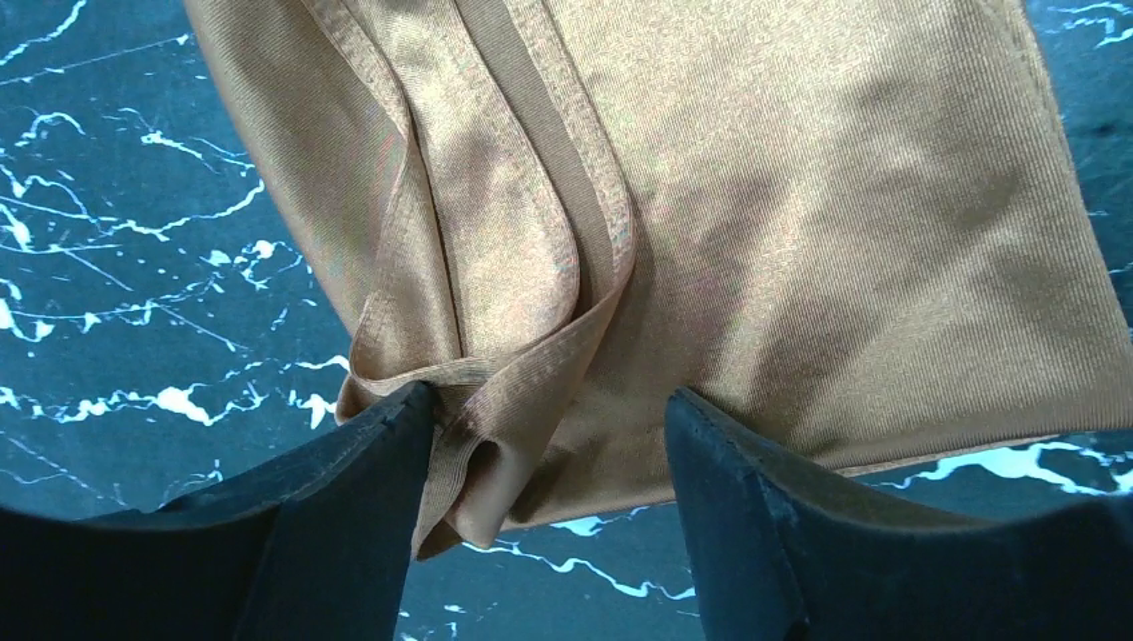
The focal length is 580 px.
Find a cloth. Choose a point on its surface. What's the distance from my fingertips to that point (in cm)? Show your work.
Where the fingertips would meet: pixel (546, 395), depth ≈ 14.9 cm
Cloth: pixel (627, 199), depth ≈ 13.5 cm
Ahead = object depth - fingertip depth = 13.5 - 14.9 = -1.4 cm
Right of the fingertips ≈ 1.9 cm
Down from the fingertips ≈ -4.7 cm
Straight-line distance = sqrt(ahead^2 + right^2 + down^2) = sqrt((-1.4)^2 + 1.9^2 + (-4.7)^2) = 5.3 cm
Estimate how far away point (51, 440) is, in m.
0.266
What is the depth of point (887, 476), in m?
0.139
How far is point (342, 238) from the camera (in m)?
0.157
